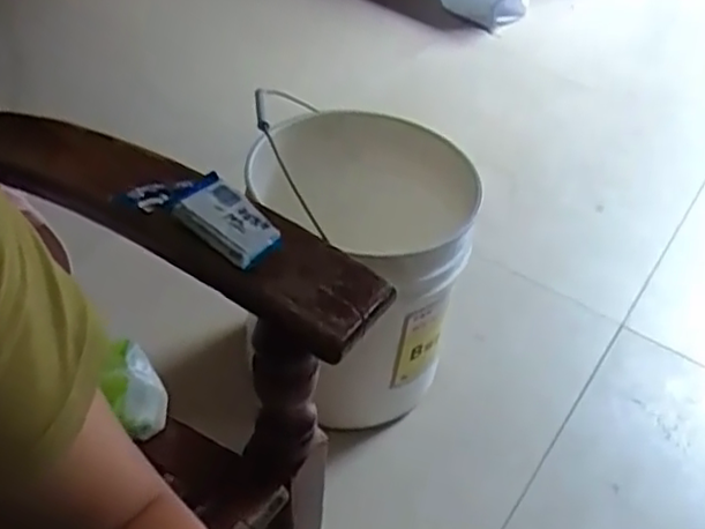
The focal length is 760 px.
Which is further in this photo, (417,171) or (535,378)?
(535,378)

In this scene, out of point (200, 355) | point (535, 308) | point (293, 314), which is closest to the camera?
point (293, 314)

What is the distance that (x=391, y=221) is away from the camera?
3.961ft

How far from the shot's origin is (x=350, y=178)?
1170 millimetres

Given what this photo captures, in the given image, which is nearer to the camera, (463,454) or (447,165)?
(447,165)

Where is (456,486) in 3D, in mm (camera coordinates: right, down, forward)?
(160, 342, 1169)

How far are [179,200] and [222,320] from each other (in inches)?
24.33

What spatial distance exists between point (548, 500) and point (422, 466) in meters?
0.209

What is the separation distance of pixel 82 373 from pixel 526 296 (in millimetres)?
1207

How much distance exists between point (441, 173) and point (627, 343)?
0.484m

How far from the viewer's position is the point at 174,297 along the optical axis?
1.193 metres

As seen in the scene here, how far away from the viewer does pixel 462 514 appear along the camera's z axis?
3.687ft

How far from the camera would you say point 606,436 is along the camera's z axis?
1165mm

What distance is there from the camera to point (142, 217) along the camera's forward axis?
580 millimetres

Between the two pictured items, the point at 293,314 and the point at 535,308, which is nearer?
the point at 293,314

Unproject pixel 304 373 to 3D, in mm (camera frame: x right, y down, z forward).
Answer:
(-37, 83, 588)

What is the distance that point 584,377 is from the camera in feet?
4.137

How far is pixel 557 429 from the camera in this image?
1.220 m

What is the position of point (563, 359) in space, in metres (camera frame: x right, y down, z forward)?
(0.360, 0.162, 1.286)

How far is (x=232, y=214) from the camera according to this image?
0.567 meters

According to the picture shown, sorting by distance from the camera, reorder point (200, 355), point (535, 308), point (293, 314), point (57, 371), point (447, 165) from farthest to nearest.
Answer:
point (535, 308) → point (200, 355) → point (447, 165) → point (293, 314) → point (57, 371)

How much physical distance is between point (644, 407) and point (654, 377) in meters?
0.071

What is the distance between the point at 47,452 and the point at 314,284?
0.289 m
